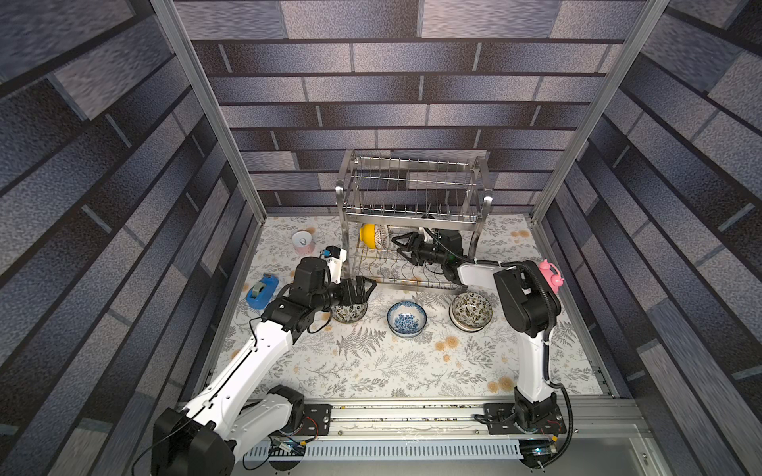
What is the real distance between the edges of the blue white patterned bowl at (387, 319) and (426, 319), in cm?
12.0
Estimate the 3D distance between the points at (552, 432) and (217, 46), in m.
1.340
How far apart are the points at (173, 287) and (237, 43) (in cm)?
67.6
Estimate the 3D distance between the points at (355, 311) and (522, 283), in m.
0.526
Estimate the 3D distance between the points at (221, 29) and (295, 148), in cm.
37.5
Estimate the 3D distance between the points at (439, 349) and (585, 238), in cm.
62.2
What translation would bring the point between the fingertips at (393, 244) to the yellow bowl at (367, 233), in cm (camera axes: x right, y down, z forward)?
-9.1, -4.2, 6.7
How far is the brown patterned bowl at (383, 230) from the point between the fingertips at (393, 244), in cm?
16.5
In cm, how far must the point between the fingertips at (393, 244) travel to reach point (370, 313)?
24.0
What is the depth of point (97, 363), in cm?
55.5
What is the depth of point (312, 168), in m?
1.100
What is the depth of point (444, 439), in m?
0.733
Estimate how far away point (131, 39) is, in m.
0.626
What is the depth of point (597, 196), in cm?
92.3
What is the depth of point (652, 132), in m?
0.729
